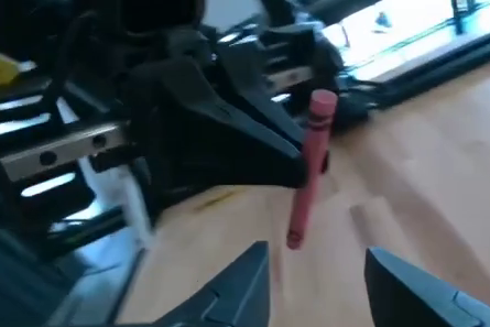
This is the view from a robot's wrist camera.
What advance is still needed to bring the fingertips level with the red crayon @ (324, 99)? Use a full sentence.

In the gripper's forward direction, the gap from the tips to the red crayon @ (324, 99) measures 2.9 cm.

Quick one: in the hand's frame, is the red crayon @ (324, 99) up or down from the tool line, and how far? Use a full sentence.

The up/down move of the end effector in its own frame that lines it up with the red crayon @ (324, 99) is 4.5 cm up.

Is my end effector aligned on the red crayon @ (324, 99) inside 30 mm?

no

